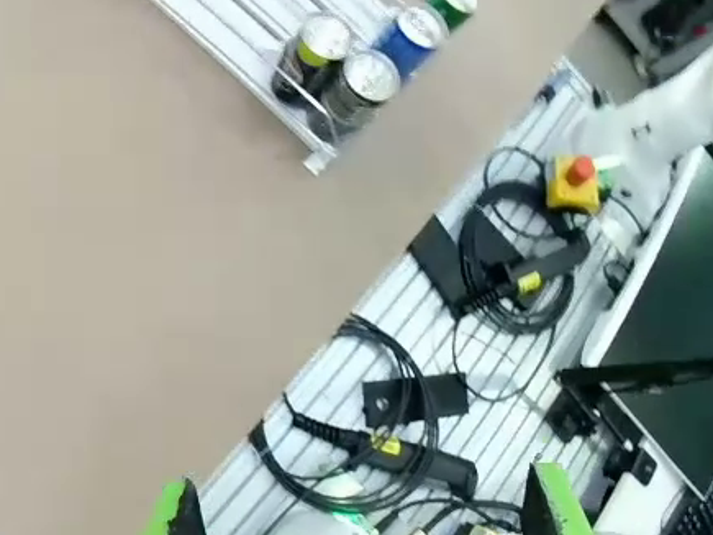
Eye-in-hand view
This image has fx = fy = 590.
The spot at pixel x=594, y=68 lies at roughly 216 centimeters from the camera.
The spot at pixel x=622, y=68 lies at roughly 224 centimeters from the camera.
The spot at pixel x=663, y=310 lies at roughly 91 centimeters from the camera.
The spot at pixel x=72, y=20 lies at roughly 54 centimeters from the camera.
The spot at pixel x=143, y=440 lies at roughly 51 centimeters from the camera.
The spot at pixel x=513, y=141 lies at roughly 93 centimeters from the camera.
